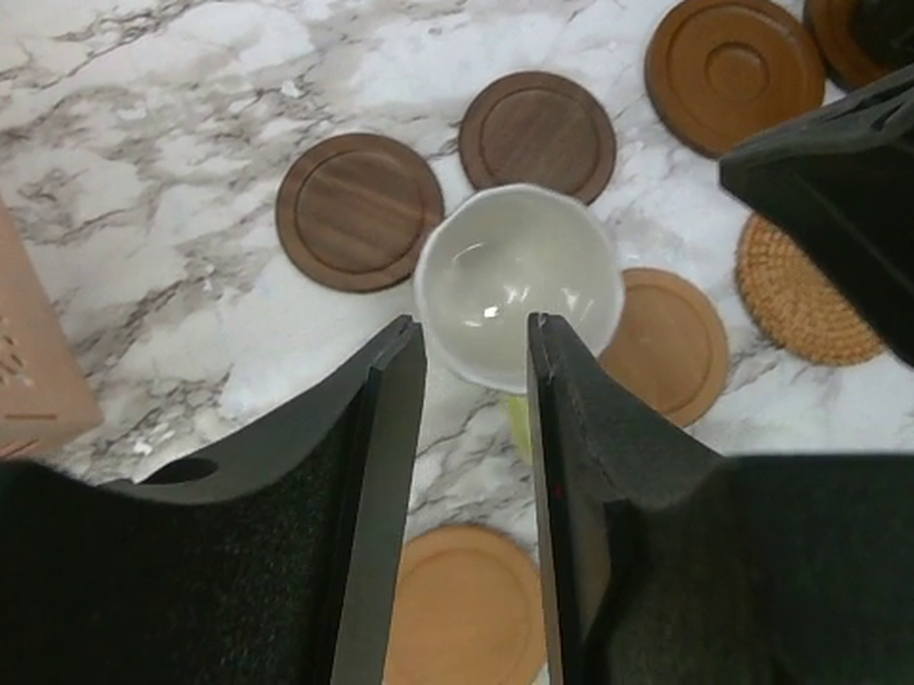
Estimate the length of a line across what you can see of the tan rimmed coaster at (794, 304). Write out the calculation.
Physical span ≈ 8.8 cm
Edge pixels: (741, 245), (848, 363)
Span in the image = √((848 − 741)² + (363 − 245)²) = 159 px
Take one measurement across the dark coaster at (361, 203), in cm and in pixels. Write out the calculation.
Physical span ≈ 8.7 cm
Edge pixels: (316, 281), (393, 142)
Span in the image = √((393 − 316)² + (281 − 142)²) = 159 px
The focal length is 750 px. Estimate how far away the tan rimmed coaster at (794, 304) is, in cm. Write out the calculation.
Depth = focal length × physical span ÷ span in the image = 750 × 8.8 ÷ 159 = 41.5 cm
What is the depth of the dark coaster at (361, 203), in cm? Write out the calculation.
Depth = focal length × physical span ÷ span in the image = 750 × 8.7 ÷ 159 = 41.0 cm
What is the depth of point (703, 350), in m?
0.41
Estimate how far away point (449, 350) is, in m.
0.29
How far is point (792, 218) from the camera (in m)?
0.20
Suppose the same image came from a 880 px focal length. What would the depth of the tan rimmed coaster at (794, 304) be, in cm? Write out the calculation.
Depth = focal length × physical span ÷ span in the image = 880 × 8.8 ÷ 159 = 48.7 cm
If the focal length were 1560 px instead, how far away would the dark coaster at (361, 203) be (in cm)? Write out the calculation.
Depth = focal length × physical span ÷ span in the image = 1560 × 8.7 ÷ 159 = 85.4 cm
